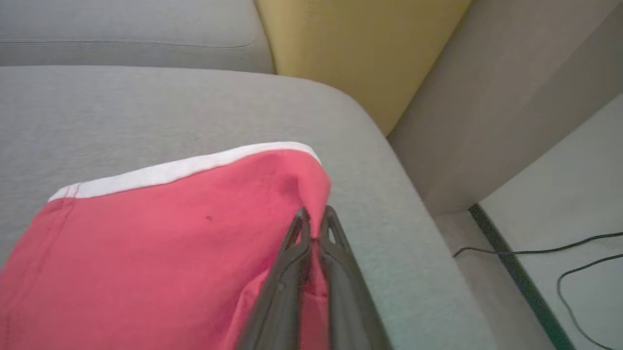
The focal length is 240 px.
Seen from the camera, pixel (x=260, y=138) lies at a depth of 24.1 cm.
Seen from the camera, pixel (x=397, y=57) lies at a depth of 42.3 cm.
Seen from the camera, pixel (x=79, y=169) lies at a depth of 17.0 cm.
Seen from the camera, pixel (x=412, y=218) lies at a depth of 23.2 cm.
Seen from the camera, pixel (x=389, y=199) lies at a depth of 24.1 cm.
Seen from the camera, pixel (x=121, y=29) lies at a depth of 34.6 cm.
